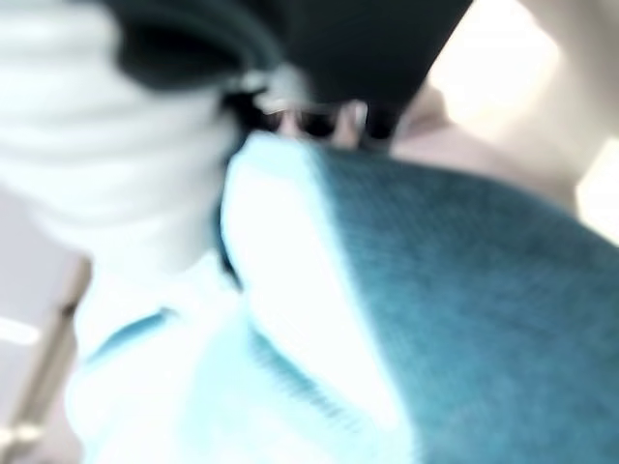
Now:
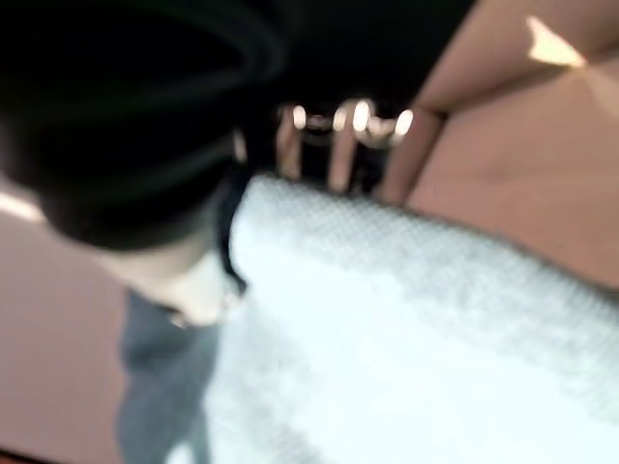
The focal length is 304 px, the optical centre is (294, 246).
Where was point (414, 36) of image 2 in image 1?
on the gripper
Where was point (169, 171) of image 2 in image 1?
on the gripper
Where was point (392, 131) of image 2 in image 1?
moved
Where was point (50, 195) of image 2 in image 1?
on the gripper
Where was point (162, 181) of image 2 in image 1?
on the gripper
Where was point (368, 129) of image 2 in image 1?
moved
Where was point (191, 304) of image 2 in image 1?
moved
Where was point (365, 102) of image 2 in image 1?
on the gripper
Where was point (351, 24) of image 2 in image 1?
moved
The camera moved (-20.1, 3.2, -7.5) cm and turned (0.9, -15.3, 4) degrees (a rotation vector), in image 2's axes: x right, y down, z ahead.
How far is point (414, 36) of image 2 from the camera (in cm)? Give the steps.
Same point in image 1: it moves with the camera, so can't triangulate
Estimated depth ≈ 6.6 cm
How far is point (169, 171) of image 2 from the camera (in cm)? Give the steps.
Same point in image 1: it moves with the camera, so can't triangulate
Estimated depth ≈ 6.1 cm
